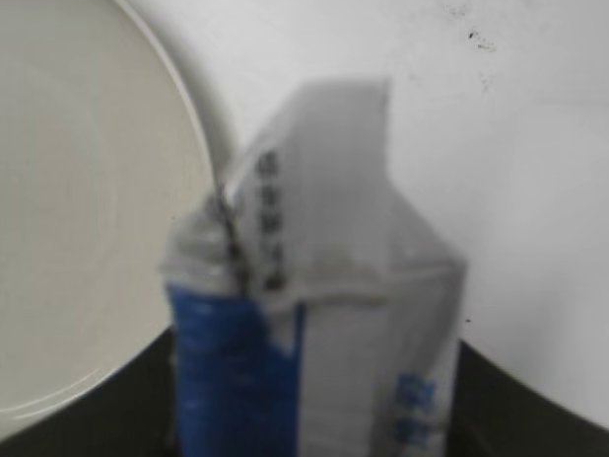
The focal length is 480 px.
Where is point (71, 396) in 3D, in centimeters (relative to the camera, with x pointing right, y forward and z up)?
(-9.3, 19.9, -6.7)

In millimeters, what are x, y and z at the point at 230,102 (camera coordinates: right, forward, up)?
(-27, 171, 45)

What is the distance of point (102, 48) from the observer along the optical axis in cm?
16.7

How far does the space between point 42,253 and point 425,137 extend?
14.9 cm

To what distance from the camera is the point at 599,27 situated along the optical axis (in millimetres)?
164

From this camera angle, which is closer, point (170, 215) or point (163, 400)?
point (163, 400)

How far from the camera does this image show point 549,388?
19.0 cm

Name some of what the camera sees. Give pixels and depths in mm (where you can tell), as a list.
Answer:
- plate [72,186]: 180 mm
- milk [327,285]

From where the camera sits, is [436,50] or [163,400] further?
[436,50]

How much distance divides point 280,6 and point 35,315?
0.148 meters

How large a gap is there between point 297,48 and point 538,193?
101 mm

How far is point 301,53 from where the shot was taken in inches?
6.60

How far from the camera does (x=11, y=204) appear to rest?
0.184m

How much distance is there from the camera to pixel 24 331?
0.633 feet

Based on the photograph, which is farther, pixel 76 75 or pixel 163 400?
pixel 76 75

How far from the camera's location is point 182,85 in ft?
0.554

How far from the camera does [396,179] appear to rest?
0.175 m

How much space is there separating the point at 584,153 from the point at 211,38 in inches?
5.44
